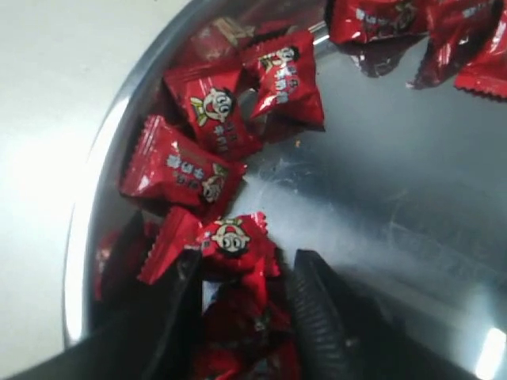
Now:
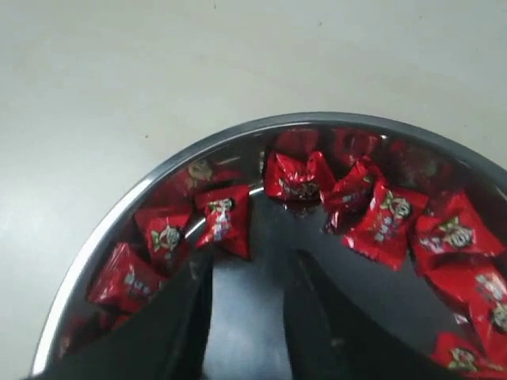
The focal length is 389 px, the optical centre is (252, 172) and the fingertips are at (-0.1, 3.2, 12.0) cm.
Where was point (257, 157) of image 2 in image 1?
out of view
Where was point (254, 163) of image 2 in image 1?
out of view
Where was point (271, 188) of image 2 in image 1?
[342, 29]
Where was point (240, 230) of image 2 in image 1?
[312, 85]
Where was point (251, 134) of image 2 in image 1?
out of view
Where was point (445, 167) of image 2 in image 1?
out of view
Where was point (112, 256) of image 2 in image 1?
[145, 134]
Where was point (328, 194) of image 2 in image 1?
[440, 10]
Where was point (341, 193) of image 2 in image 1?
[459, 5]
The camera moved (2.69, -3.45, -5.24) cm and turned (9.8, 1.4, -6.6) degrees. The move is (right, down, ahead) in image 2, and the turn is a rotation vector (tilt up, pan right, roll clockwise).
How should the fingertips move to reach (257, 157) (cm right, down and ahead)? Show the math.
Same point in image 1: out of view, so can't triangulate
Depth ≈ 21.3 cm
Right of the camera = (x - centre x) · depth / focal length = (257 - 252) · 21.3 / 389 = 0.3 cm
Down from the camera = (y - centre y) · depth / focal length = (157 - 172) · 21.3 / 389 = -0.8 cm
Offset = (right, down, depth) - fingertips = (0.3, -0.8, 21.3) - (-0.1, 3.2, 12.0) = (0.4, -4.0, 9.3) cm
Between the fingers? no
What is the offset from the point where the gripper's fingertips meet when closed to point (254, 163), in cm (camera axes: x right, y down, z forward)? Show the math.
Same point in image 1: out of view, so can't triangulate
Depth ≈ 21.6 cm
Right of the camera = (x - centre x) · depth / focal length = (254 - 252) · 21.6 / 389 = 0.1 cm
Down from the camera = (y - centre y) · depth / focal length = (163 - 172) · 21.6 / 389 = -0.5 cm
Offset = (right, down, depth) - fingertips = (0.1, -0.5, 21.6) - (-0.1, 3.2, 12.0) = (0.2, -3.7, 9.6) cm
Between the fingers? no
